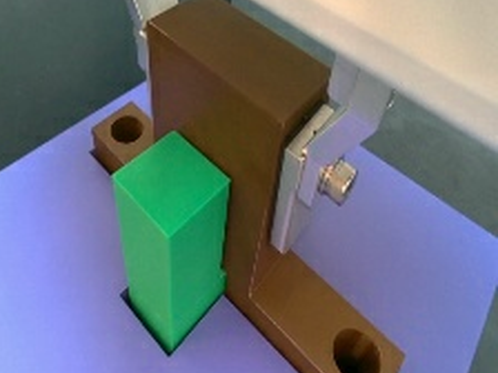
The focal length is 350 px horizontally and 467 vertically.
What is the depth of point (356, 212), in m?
0.198
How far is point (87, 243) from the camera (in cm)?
17.3
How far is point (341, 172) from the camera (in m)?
0.107
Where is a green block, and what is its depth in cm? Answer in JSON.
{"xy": [170, 198], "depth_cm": 11.7}
